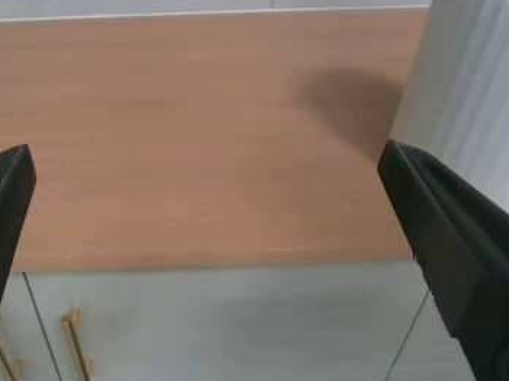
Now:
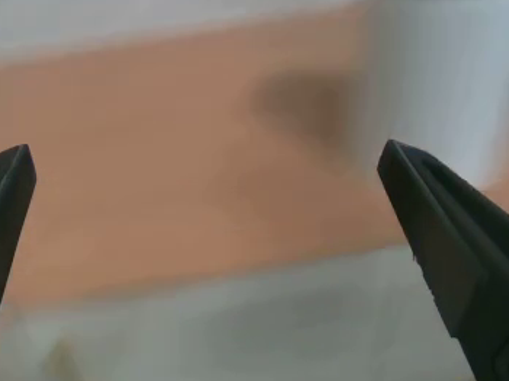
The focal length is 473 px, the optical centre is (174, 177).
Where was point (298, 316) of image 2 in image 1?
[313, 315]
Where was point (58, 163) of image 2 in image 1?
[92, 130]
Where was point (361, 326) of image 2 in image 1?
[375, 335]
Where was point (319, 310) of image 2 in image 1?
[335, 313]
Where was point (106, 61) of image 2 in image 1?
[151, 36]
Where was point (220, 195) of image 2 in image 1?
[251, 183]
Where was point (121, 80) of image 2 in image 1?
[164, 57]
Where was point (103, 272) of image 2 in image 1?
[125, 243]
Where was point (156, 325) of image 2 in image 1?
[169, 303]
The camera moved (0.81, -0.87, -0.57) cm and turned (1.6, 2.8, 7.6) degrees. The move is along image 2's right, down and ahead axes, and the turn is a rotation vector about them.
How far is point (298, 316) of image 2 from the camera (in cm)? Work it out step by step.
Match in image 1: (313, 315)
Lens distortion: small
Corrected for the turn = (313, 315) rotated by (-1.6, -2.8, -7.6) degrees = (307, 309)
Parallax in x = 307 - 298 = 9 px, too small to triangulate
Depth by eye ~ 50.5 cm
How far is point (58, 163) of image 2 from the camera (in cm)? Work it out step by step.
Match in image 1: (92, 130)
Lens distortion: small
Corrected for the turn = (92, 130) rotated by (-1.6, -2.8, -7.6) degrees = (64, 156)
Parallax in y = 156 - 163 = -7 px, too small to triangulate
Depth by eye ~ 57.4 cm
